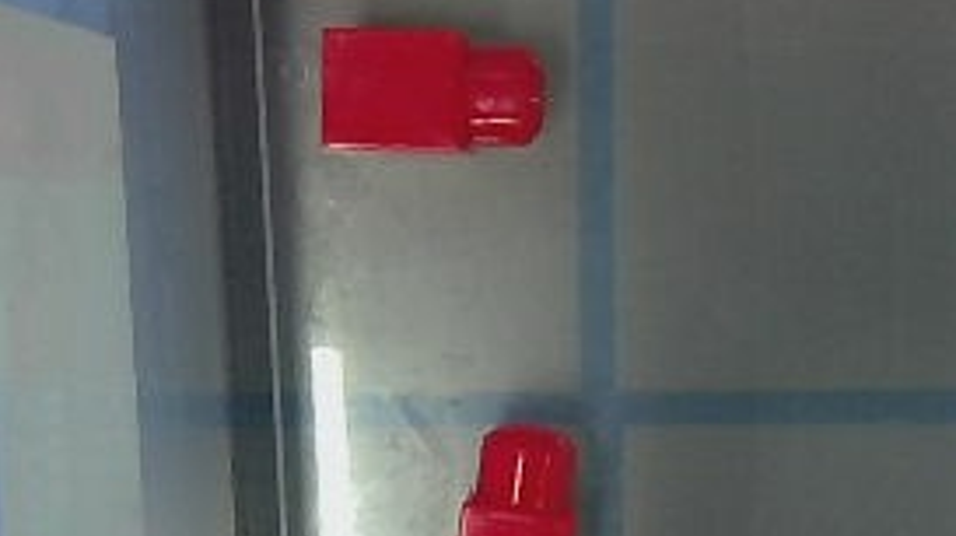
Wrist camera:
[INFO] estimated width of the red block near (x=400, y=89): 3cm
[INFO] real length of the red block near (x=400, y=89): 6cm
